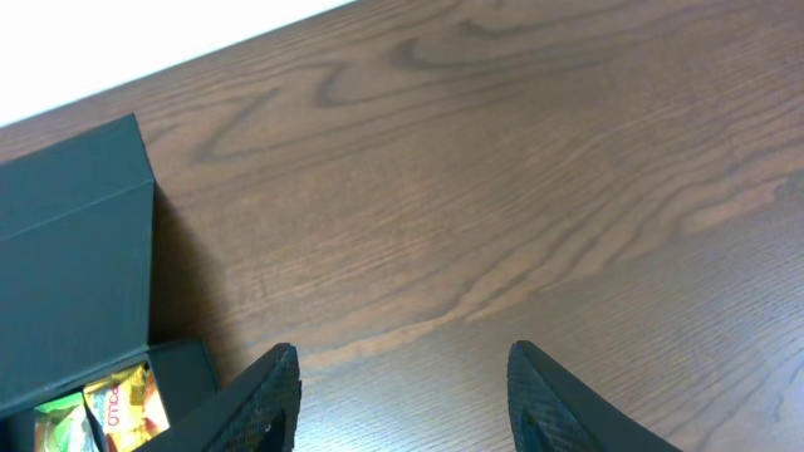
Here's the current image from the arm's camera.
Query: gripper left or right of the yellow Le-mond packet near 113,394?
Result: Right.
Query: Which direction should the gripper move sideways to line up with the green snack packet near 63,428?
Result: Left.
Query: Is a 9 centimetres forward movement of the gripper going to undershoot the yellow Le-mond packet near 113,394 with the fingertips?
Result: Yes.
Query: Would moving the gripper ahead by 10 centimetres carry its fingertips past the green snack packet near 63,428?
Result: No.
